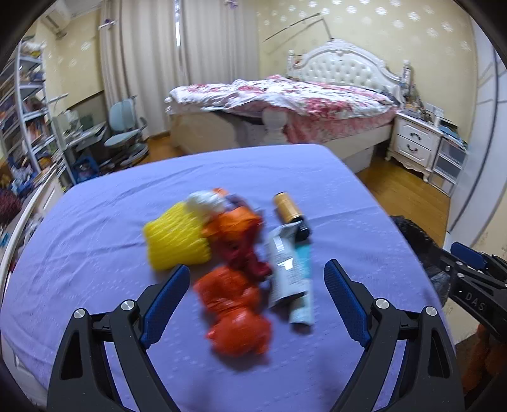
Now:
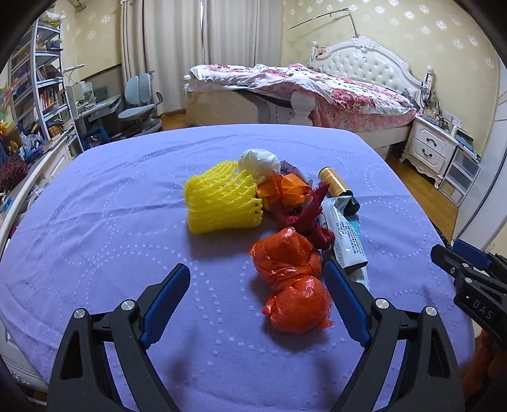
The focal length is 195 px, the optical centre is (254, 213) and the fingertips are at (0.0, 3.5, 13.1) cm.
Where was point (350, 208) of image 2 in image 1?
[301, 233]
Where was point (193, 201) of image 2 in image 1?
[150, 245]
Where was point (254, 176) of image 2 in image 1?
[200, 217]
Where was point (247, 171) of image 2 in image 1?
[193, 213]
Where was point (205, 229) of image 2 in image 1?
[164, 267]
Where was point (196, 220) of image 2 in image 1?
[155, 260]
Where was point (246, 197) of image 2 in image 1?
[191, 239]
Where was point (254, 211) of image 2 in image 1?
[200, 249]
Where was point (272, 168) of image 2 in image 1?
[213, 209]
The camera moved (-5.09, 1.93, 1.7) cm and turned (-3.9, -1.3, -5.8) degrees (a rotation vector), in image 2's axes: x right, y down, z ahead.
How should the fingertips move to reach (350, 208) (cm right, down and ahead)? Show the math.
Same point in image 1: (301, 233)
Lens distortion: too large to triangulate
Depth by eye: about 19.8 cm
Right of the camera: about 10.7 cm
Down from the camera: about -0.6 cm
From the fingertips = (right, down, depth) - fingertips = (10.7, -0.6, 19.8) - (0.0, 3.5, 13.1) = (10.7, -4.1, 6.7) cm
Would the fingertips close on that exact spot? no
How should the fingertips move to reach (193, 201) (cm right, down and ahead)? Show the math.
Same point in image 1: (150, 245)
Lens distortion: too large to triangulate
Depth by eye: about 15.8 cm
Right of the camera: about -5.1 cm
Down from the camera: about -1.0 cm
From the fingertips = (right, down, depth) - fingertips = (-5.1, -1.0, 15.8) - (0.0, 3.5, 13.1) = (-5.1, -4.5, 2.7) cm
Would the fingertips close on that exact spot? no
